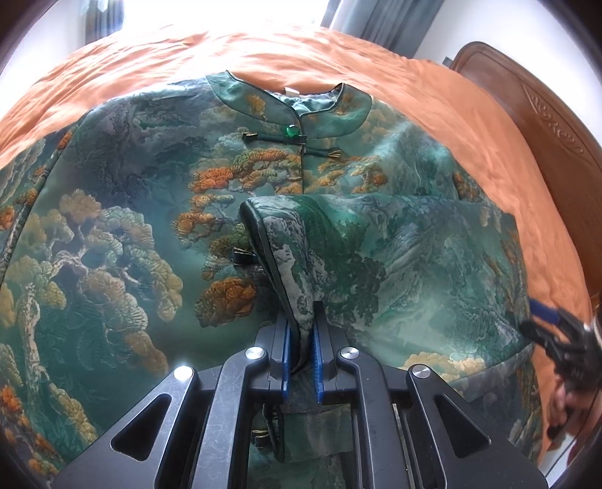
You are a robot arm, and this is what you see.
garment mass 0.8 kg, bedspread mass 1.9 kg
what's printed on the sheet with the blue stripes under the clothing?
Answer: no blue stripes, the sheet is plain orange
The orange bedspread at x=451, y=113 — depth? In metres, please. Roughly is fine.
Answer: Approximately 0.51 m.
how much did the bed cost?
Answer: can't tell from the photo
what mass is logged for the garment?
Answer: 0.8 kg
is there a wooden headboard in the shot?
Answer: Yes, there's a brown wooden headboard on the right.
